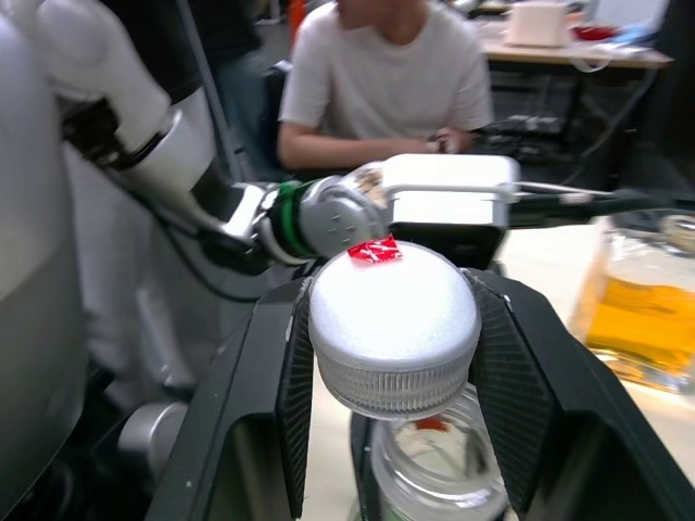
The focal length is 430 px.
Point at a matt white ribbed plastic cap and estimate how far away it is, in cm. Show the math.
Position in the image: (394, 325)
Edge pixels: (310, 330), (479, 330)
Size in pixels = 479 − 310 = 169 px
Physical size ≈ 3.2 cm
Depth = focal length × physical size ÷ size in pixels = 430 × 3.2 ÷ 169 = 8.1 cm
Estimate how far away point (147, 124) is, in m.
0.276
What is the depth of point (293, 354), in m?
0.070
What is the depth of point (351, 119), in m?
1.008
